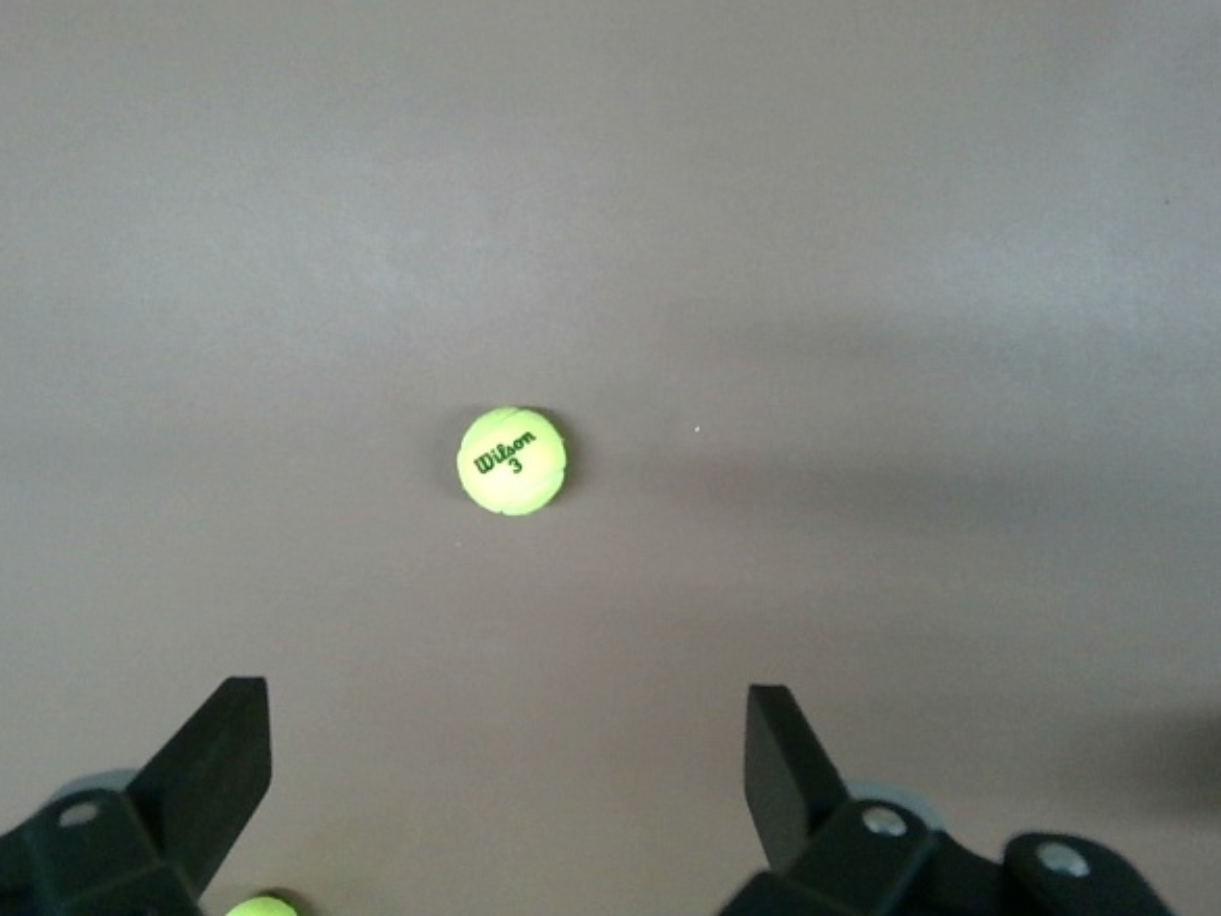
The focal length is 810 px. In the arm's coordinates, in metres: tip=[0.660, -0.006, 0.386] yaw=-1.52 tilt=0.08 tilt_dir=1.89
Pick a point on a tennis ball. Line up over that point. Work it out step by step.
Tennis ball: pixel (514, 455)
Going straight down, the gripper lands at: (588, 452)
Error right in the image ~ -0.043 m
Error up in the image ~ 0.007 m
Image right, in the arm's axes = (cos(yaw), sin(yaw)) = (cos(-1.52), sin(-1.52)) = (0.051, -0.999)
Image up, in the arm's axes = (-sin(yaw), cos(yaw)) = (0.999, 0.051)
Move = error right * image right + error up * image up = -0.043 * (0.051, -0.999) + 0.007 * (0.999, 0.051) = (0.005, 0.043) m
Target = tip + move = (0.660, -0.006) + (0.005, 0.043) = (0.665, 0.037) m
Distance to move = sqrt(0.005**2 + 0.043**2) = 0.043 m
Lined up before moving (within 0.02 m)? 0.043 >= 0.02, so no
